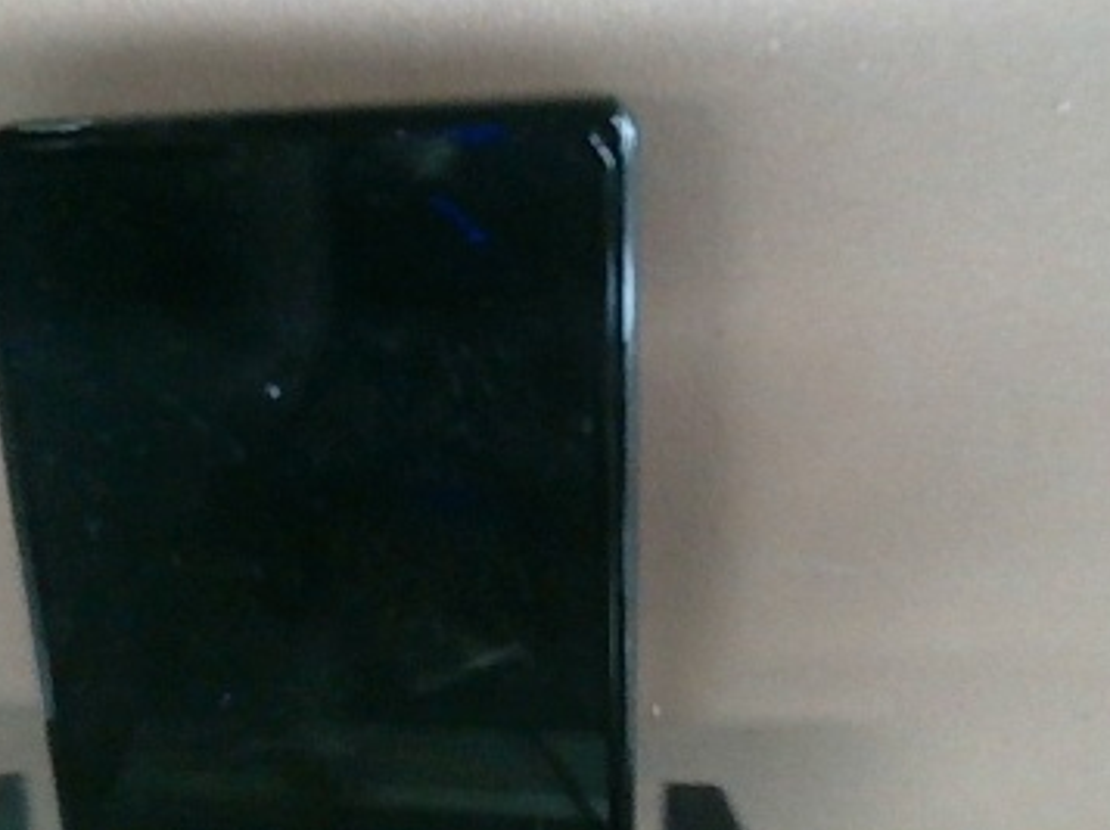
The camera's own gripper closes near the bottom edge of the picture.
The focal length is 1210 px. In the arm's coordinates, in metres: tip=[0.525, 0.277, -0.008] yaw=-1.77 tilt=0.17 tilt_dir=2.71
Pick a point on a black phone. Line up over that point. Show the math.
Black phone: at (321, 567)
Spot straight below the gripper: (357, 821)
Error right in the picture: about 0.000 m
Error up in the picture: about 0.048 m
Picture right, in the arm's axes = (cos(yaw), sin(yaw)) = (cos(-1.77), sin(-1.77)) = (-0.198, -0.980)
Picture up, in the arm's axes = (-sin(yaw), cos(yaw)) = (0.980, -0.198)
Move = error right * picture right + error up * picture up = 0.000 * (-0.198, -0.980) + 0.048 * (0.980, -0.198) = (0.047, -0.010) m
Target = tip + move = (0.525, 0.277) + (0.047, -0.010) = (0.572, 0.267) m
Distance to move = sqrt(0.047^2 + (-0.010)^2) = 0.048 m
Already lined up (within 0.02 m)? 0.048 >= 0.02, so no
